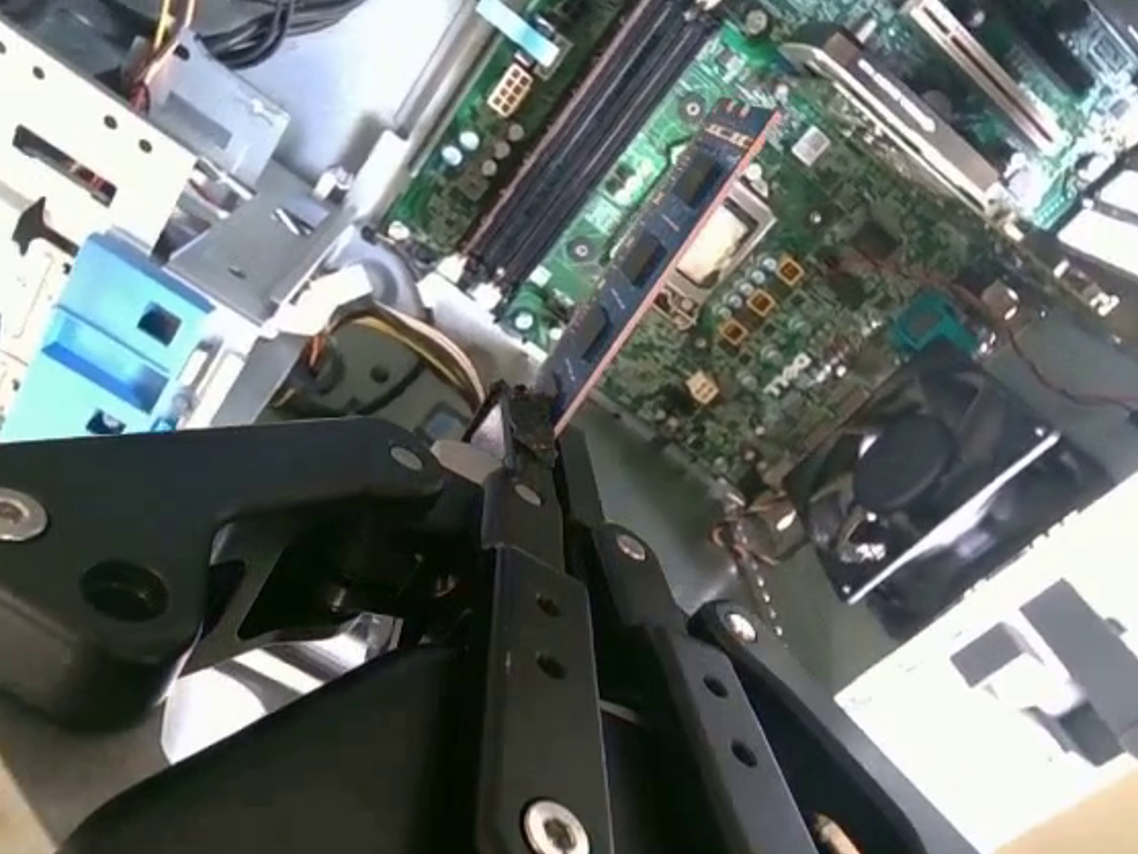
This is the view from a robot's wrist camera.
For the black fan, the width is 9.0 cm.
Between the black fan and the green motherboard located at <834, 263>, the one more in the foreground is the black fan.
